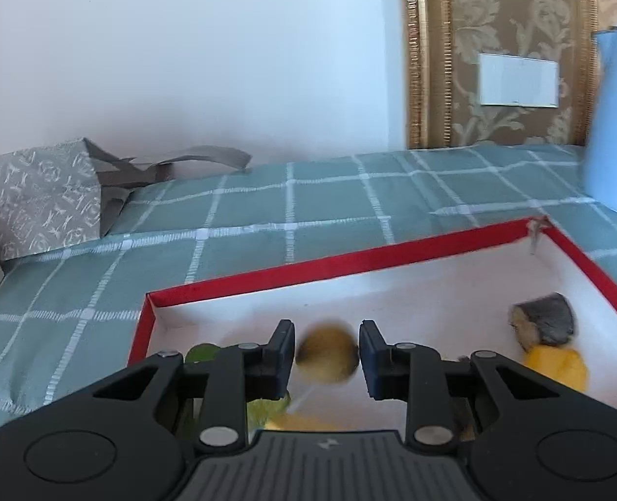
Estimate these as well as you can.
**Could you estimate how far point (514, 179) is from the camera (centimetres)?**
41.1 centimetres

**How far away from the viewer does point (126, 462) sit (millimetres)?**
50 millimetres

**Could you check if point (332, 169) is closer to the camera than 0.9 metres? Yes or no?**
Yes

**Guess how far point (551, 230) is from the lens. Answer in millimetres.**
252 millimetres

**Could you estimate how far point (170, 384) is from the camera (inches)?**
3.2 inches

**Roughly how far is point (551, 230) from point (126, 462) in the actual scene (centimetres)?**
31.1 centimetres

